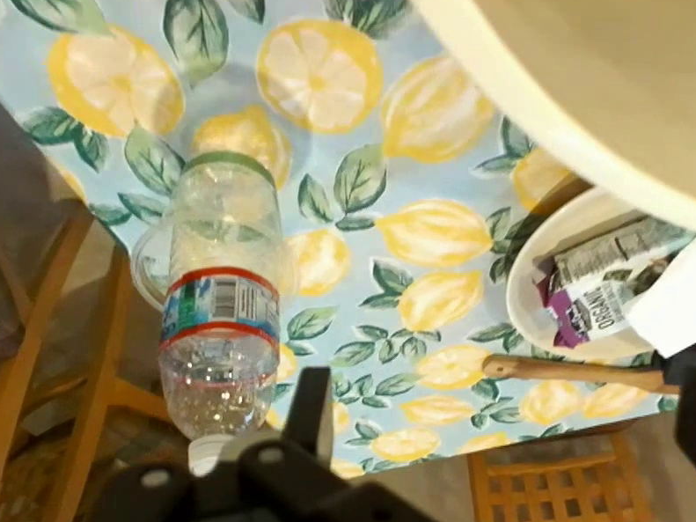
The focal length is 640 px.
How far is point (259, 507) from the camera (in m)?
0.110
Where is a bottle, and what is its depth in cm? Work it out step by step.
Pixel: (217, 358)
Endpoints: (164, 308), (278, 318)
Size in the image = sqrt((278 - 164)^2 + (318 - 308)^2) = 114 px
True size ≈ 6.1 cm
Depth = focal length * true size / size in the image = 640 * 6.1 / 114 = 34.2 cm
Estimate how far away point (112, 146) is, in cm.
43.7
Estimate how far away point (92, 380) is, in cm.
127.5
